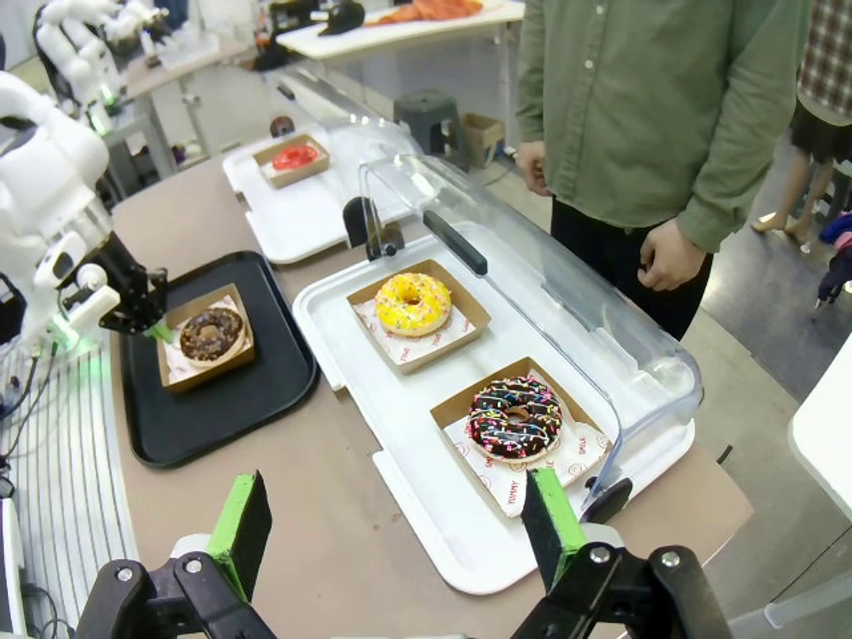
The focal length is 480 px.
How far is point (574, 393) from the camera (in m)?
0.512
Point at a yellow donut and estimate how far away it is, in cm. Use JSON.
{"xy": [413, 302], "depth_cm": 60.7}
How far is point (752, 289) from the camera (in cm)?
172.3
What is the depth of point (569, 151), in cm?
66.5
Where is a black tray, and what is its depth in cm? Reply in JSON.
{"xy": [176, 426], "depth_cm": 53.8}
